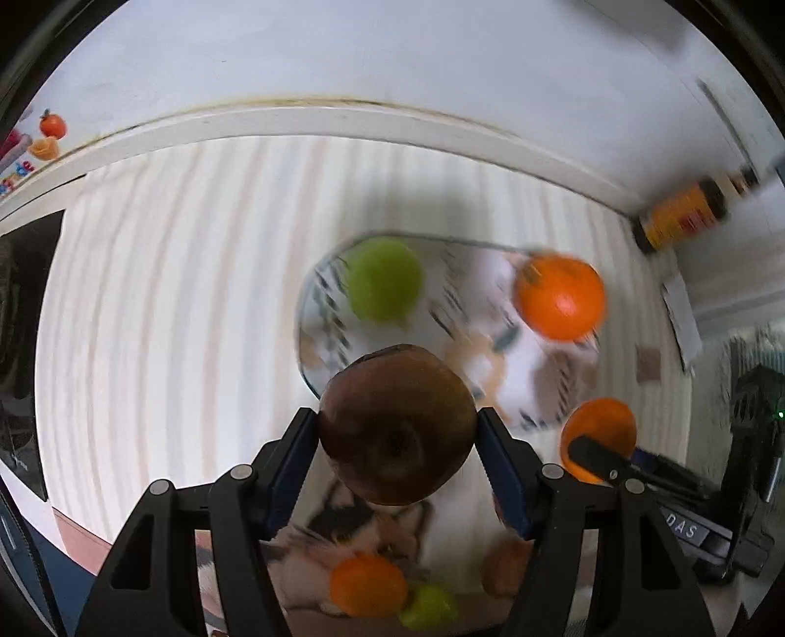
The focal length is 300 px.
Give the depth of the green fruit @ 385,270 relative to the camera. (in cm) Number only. 19.3
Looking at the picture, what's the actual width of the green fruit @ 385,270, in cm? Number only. 5.2
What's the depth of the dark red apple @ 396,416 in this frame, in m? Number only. 0.093
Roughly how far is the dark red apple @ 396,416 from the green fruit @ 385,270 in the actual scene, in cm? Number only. 12.0
